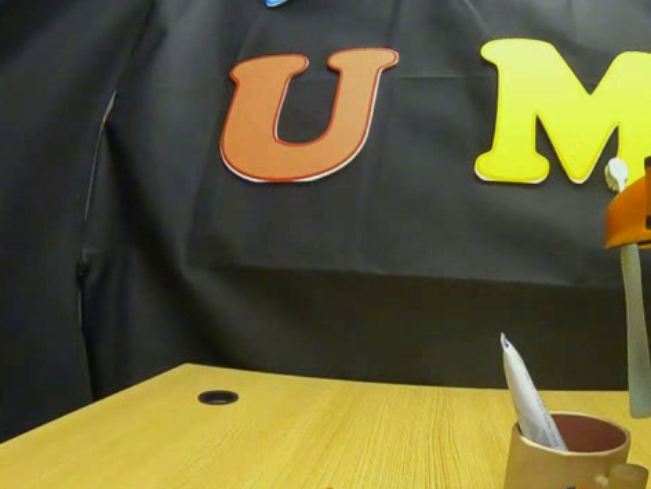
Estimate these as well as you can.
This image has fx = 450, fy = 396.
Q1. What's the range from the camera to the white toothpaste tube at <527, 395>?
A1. 20.6 centimeters.

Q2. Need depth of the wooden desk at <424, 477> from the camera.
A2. 32.2 centimeters.

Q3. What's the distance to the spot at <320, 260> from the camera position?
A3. 66.5 centimeters.

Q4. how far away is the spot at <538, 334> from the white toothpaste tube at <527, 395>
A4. 41.9 centimeters.

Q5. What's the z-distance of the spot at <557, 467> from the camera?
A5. 17.9 centimeters.

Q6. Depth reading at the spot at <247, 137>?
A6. 73.1 centimeters.

